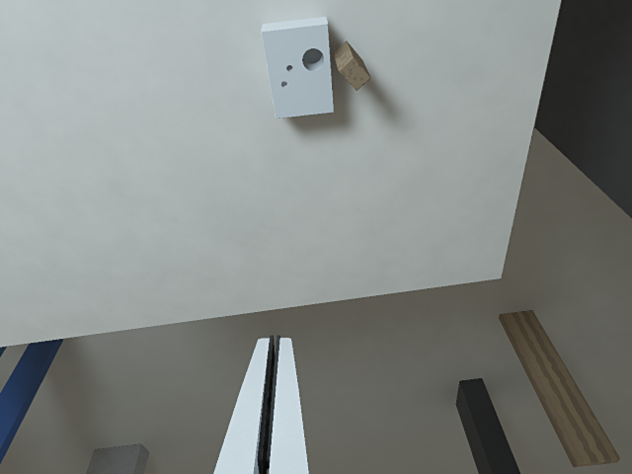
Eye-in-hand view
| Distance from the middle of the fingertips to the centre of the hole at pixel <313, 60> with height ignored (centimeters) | 3 cm |
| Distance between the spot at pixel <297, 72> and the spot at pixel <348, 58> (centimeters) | 5 cm |
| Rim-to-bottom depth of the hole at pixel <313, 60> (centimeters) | 2 cm |
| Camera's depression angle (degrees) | 50° |
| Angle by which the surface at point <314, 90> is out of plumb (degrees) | 90° |
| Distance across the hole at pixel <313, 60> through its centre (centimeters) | 2 cm |
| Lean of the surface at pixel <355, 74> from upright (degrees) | 90° |
